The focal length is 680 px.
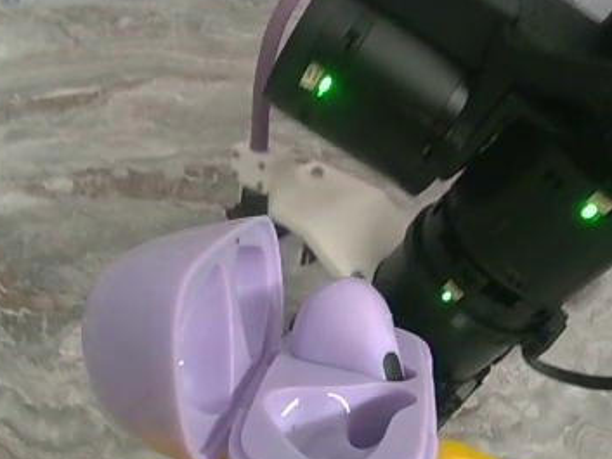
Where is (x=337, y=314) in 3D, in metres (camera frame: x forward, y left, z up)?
(0.082, -0.004, -0.010)

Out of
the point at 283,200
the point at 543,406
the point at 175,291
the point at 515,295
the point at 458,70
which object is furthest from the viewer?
the point at 543,406

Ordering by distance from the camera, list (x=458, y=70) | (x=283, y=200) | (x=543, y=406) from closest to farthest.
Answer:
1. (x=458, y=70)
2. (x=283, y=200)
3. (x=543, y=406)

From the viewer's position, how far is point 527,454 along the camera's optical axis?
370 mm

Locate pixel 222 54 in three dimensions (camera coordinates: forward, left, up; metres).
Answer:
(0.572, 0.069, 0.147)

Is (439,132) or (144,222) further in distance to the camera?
(144,222)

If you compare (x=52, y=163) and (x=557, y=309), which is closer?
(x=557, y=309)

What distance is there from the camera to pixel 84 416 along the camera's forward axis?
1.000ft

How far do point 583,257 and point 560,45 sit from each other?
6.3 cm

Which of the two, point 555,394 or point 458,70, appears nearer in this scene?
point 458,70

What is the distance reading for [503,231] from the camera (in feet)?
0.691

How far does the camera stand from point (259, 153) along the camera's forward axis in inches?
10.66

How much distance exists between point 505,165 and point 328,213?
9.2cm

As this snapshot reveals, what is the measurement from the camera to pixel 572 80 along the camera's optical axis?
17.4cm

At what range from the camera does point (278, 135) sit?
509 millimetres

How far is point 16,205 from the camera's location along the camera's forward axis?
0.380 m

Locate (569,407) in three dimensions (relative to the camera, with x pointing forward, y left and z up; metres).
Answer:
(0.406, -0.159, -0.108)

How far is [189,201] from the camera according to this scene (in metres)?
0.429

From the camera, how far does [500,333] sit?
0.767 ft

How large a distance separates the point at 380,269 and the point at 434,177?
0.071m

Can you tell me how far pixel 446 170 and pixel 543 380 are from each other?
261 mm

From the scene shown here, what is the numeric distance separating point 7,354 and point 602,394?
0.345 metres
